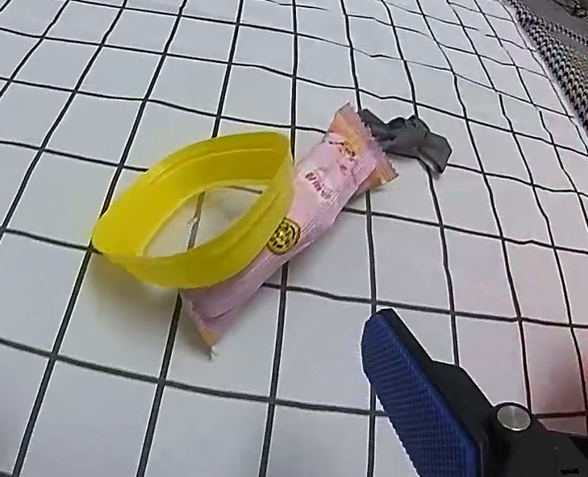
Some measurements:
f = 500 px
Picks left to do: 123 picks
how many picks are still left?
There are 123 picks left.
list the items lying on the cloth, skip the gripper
yellow band, pink packet, dark grey crumpled piece
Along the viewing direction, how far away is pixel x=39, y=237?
17.9 cm
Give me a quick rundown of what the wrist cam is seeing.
A yellow ring-shaped band rests partly on a pink packet, with a dark grey crumpled piece near the packet's far end. They're all on a white cloth with black grid lines. A black and blue gripper finger pokes in from the lower right.
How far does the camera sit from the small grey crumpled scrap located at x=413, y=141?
25.6 cm
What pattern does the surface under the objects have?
It's white with a grid of thin black lines.
